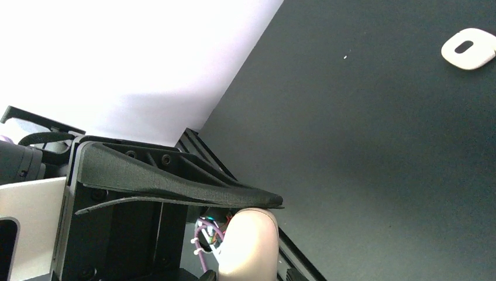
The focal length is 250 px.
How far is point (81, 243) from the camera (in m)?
0.122
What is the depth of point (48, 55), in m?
0.499
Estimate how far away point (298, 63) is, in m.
0.536
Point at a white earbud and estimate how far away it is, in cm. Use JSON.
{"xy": [469, 49], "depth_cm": 30.8}
